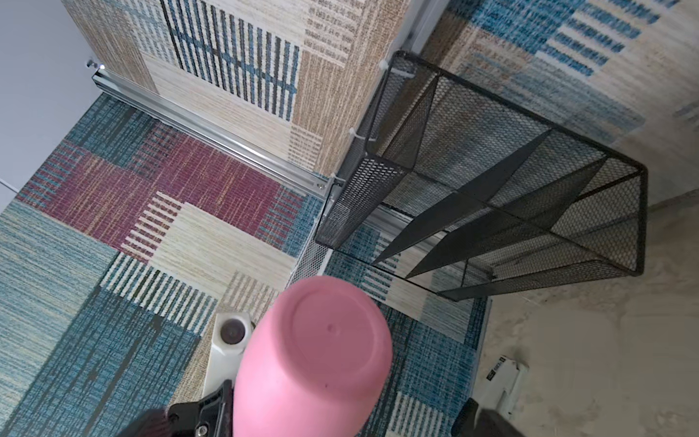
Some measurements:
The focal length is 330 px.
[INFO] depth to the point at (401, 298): 28.7 in
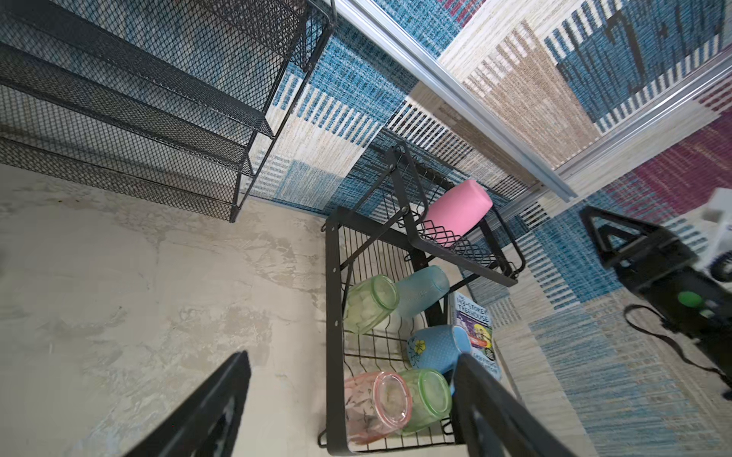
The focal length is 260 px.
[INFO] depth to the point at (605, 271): 25.3 in
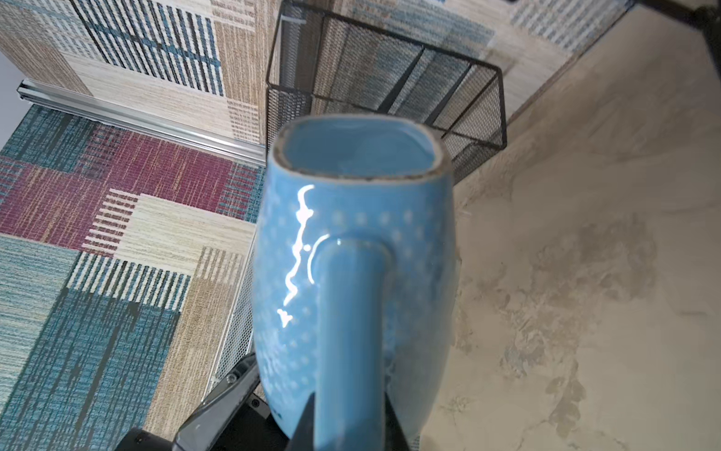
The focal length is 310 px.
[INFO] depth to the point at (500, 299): 18.2 in
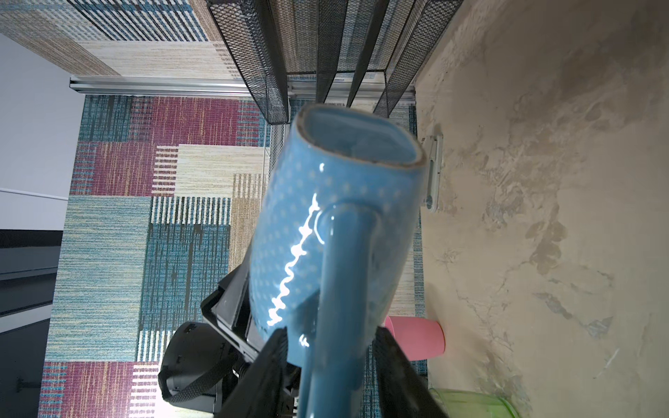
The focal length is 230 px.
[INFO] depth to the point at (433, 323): 19.1 in
